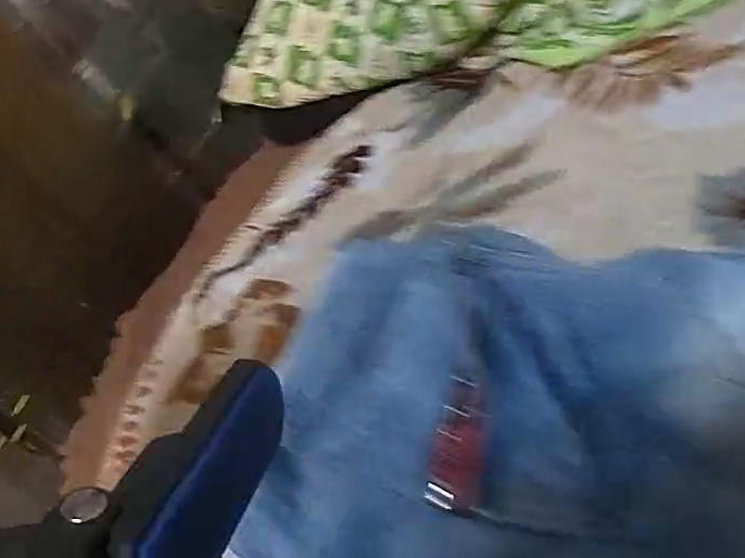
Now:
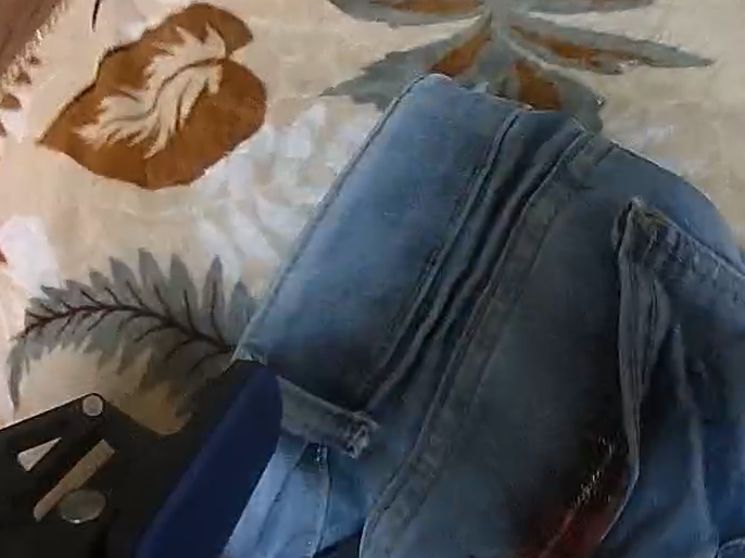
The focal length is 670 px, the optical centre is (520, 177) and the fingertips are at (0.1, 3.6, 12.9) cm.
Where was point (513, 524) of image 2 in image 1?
[422, 465]
